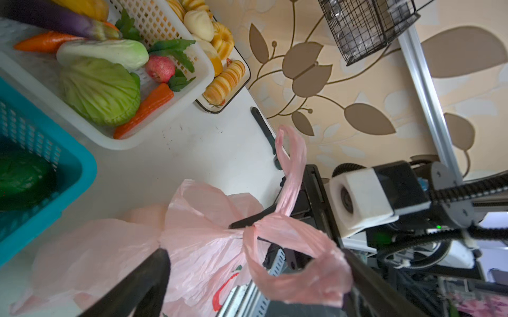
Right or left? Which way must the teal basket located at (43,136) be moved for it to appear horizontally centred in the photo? right
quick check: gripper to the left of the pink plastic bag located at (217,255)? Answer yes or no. no
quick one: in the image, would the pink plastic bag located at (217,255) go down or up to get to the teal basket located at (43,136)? up
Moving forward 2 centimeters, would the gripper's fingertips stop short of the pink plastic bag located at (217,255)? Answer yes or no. yes
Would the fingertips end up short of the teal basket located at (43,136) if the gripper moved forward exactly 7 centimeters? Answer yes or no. yes
